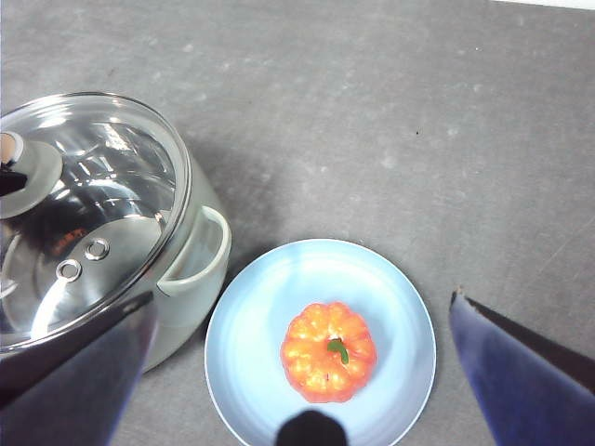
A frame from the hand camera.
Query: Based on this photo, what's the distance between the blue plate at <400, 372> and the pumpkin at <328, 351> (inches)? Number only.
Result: 3.2
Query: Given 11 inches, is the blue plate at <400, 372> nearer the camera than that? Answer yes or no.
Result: No.
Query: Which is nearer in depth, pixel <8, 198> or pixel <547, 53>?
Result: pixel <8, 198>
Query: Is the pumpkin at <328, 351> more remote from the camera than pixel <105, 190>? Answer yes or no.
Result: No.
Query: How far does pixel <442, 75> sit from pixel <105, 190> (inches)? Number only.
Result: 17.1
